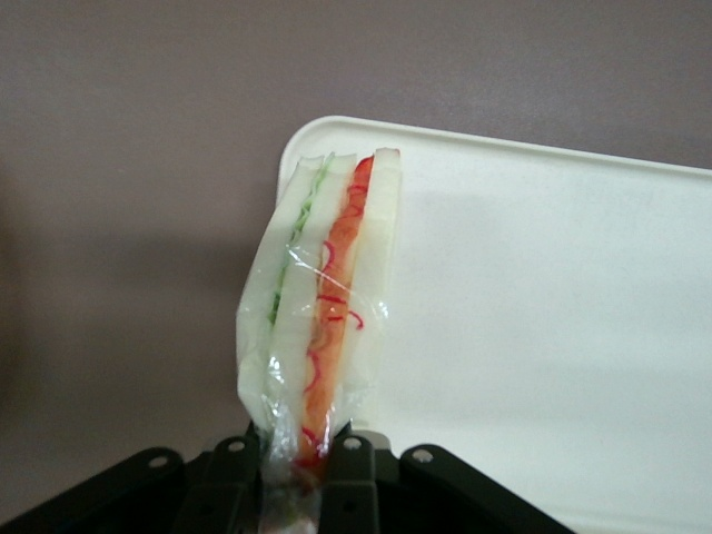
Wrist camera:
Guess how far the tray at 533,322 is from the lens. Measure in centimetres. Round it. Somewhere near 28 centimetres.
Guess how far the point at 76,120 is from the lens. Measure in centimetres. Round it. Somewhere near 27 centimetres.
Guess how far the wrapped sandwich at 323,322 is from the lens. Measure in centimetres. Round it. Somewhere near 13 centimetres.
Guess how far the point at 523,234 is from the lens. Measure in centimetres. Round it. Somewhere near 27 centimetres.
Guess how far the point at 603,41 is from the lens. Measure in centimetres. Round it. Somewhere near 25 centimetres.
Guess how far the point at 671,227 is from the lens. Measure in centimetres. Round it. Somewhere near 27 centimetres.
